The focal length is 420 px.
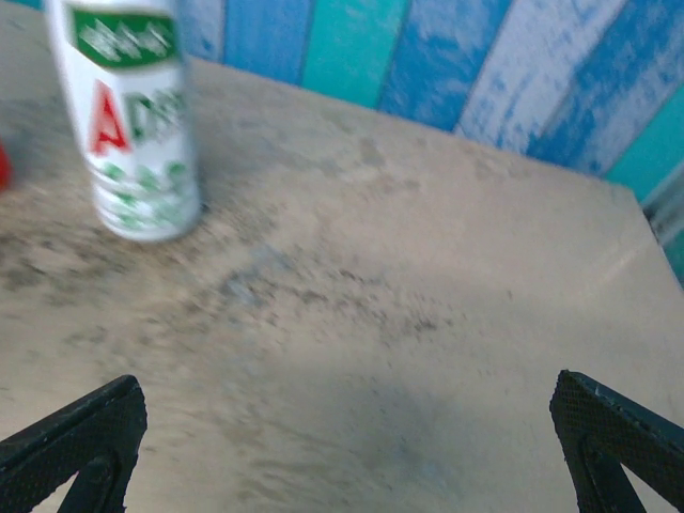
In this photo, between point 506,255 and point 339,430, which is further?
point 506,255

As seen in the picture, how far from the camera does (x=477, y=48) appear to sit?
0.43 metres

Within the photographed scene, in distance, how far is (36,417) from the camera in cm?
20.2

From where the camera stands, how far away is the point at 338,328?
27.4 cm

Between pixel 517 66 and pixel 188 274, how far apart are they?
38.9 cm

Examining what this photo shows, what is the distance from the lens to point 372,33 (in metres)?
0.44

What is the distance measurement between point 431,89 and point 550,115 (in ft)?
0.45

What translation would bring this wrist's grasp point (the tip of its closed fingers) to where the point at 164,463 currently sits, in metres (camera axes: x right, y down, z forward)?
(-0.088, 0.069, 0.105)

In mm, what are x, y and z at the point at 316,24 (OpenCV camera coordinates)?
(-27, -246, 444)

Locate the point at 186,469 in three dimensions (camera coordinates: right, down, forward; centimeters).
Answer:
(-7.5, 10.4, 20.1)

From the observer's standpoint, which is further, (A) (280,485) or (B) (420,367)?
(B) (420,367)

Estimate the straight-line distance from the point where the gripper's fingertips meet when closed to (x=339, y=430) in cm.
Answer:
14.9

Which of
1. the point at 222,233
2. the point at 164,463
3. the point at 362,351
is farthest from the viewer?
the point at 222,233

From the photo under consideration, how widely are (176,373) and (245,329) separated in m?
0.05

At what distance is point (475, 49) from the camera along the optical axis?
434 millimetres

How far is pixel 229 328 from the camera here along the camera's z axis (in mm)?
257

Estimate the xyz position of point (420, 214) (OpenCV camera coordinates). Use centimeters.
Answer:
(7.0, -3.5, 37.3)

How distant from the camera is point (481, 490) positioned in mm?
225

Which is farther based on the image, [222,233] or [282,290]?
[222,233]

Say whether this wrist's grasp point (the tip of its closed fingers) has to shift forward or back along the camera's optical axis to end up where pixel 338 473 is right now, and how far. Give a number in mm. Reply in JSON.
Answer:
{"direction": "forward", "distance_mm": 119}

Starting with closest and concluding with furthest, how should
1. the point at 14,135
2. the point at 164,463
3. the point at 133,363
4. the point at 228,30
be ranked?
the point at 164,463, the point at 133,363, the point at 14,135, the point at 228,30

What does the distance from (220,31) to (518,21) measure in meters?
0.32

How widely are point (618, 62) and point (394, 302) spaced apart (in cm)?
35.2

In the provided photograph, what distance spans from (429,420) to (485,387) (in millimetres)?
49

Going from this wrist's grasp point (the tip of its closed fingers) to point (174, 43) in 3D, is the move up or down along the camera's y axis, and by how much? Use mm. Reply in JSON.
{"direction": "up", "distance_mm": 137}

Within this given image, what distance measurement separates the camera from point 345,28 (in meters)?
0.44

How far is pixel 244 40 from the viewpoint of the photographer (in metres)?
0.47
